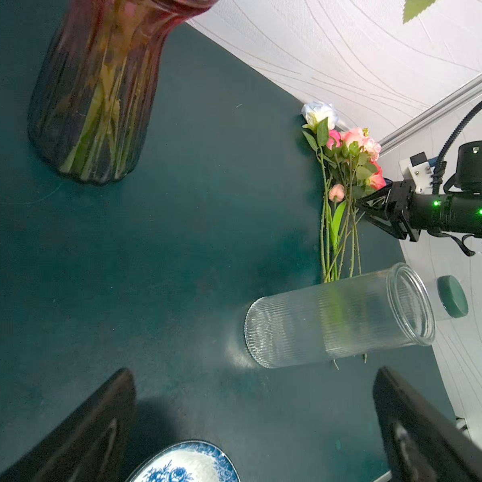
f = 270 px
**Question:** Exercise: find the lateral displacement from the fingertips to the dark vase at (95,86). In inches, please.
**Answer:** 4.9 in left, approximately.

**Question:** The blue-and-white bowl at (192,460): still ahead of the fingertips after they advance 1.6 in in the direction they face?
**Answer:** yes

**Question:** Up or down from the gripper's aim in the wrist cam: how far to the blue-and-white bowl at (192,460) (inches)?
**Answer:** Moving 7.2 in down aligns it.

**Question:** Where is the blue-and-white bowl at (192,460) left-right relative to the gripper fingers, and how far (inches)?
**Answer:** My estimate is 2.1 in left.

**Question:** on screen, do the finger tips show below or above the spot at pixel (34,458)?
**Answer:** The finger tips appear above the spot at pixel (34,458) in the image.

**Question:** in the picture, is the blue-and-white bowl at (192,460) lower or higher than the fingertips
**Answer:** The blue-and-white bowl at (192,460) is lower in the picture.

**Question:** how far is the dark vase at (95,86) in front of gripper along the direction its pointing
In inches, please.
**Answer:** I'd say 7.0 in.

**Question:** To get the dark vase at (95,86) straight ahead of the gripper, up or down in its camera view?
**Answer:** Needs to go up.

